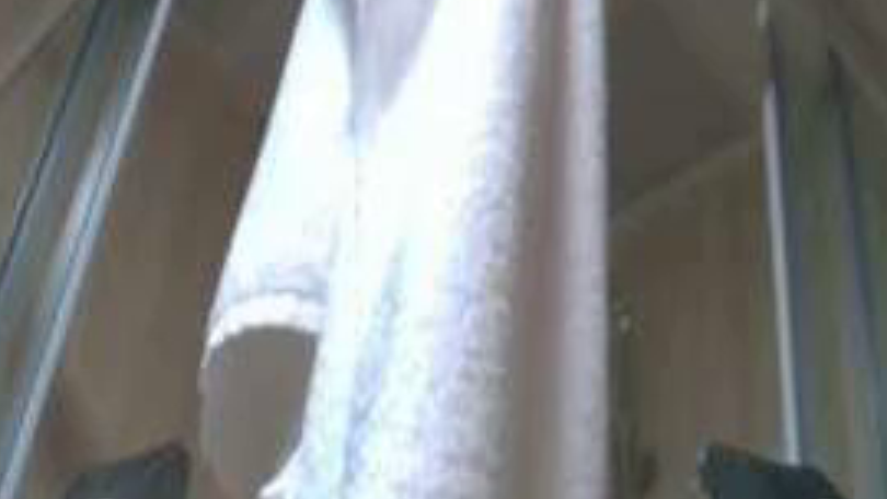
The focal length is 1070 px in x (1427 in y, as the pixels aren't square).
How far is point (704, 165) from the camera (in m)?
1.483
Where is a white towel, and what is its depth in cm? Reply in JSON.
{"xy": [415, 283], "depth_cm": 46.4}
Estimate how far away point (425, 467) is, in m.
0.401
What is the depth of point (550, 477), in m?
0.456
